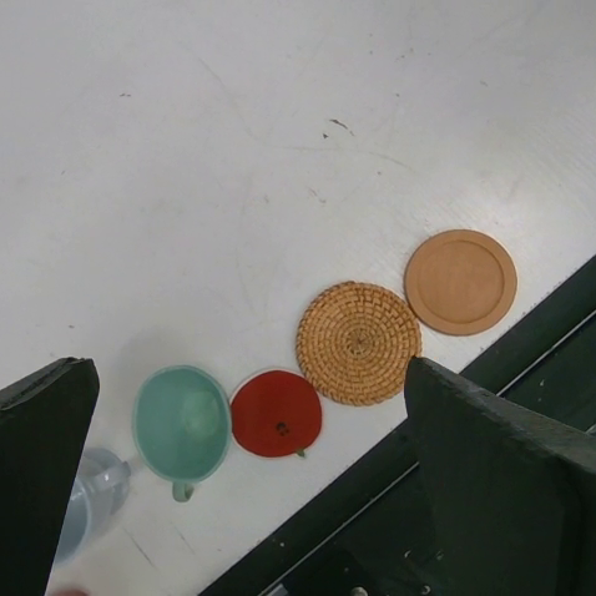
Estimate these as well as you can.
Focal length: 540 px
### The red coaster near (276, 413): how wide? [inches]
approximately 3.3in

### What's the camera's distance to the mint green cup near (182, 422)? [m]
approximately 0.501m

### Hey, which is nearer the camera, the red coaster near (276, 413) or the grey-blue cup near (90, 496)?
the grey-blue cup

